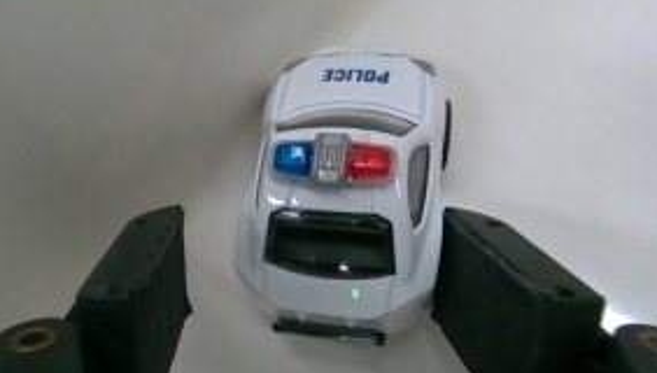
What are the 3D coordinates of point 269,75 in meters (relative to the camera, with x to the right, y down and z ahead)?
(-0.016, -0.029, 0.134)

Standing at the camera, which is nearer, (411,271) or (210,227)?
(411,271)

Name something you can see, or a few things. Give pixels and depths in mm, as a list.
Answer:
- toy car (345, 187): 87 mm

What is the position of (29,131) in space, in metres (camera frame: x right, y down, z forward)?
(-0.091, -0.017, 0.146)

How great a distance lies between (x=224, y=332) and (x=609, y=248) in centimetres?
8.9

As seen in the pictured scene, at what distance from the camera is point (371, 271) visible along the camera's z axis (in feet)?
0.28

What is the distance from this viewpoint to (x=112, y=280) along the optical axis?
0.229 feet

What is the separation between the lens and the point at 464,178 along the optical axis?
0.12 meters

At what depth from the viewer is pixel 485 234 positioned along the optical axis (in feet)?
0.29

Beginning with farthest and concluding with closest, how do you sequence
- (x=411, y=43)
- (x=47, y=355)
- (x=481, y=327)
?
(x=411, y=43) → (x=481, y=327) → (x=47, y=355)

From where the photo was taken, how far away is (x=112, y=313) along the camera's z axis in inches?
2.57

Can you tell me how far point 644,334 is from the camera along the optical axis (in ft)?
0.23

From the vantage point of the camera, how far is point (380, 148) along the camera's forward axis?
0.284 feet

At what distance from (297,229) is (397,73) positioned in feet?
0.11

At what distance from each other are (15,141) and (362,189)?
0.12 meters

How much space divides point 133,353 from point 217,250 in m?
0.06

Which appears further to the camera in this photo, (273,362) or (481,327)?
(273,362)

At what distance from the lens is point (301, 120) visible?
9.1 centimetres
